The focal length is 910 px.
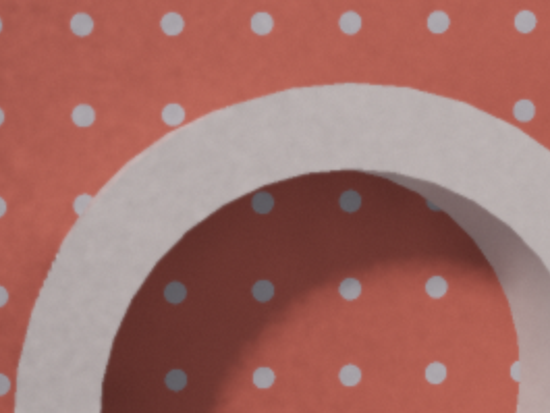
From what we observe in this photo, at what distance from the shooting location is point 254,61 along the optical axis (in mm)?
159

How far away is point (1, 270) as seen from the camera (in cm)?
15.3

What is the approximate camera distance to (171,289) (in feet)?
0.52

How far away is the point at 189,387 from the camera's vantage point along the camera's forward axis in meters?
0.16

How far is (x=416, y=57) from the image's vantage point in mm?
165
